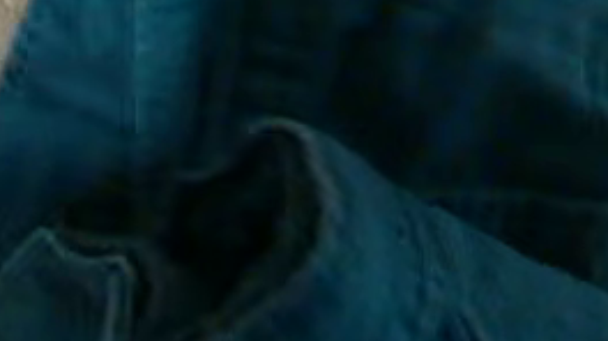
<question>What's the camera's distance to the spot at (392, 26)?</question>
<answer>16.7 centimetres</answer>
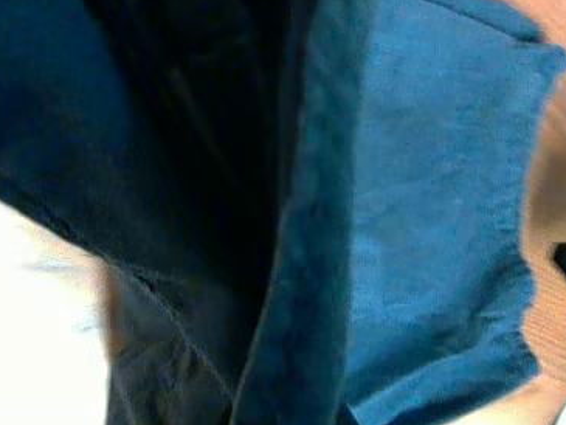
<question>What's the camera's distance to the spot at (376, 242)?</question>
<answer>32.6 centimetres</answer>
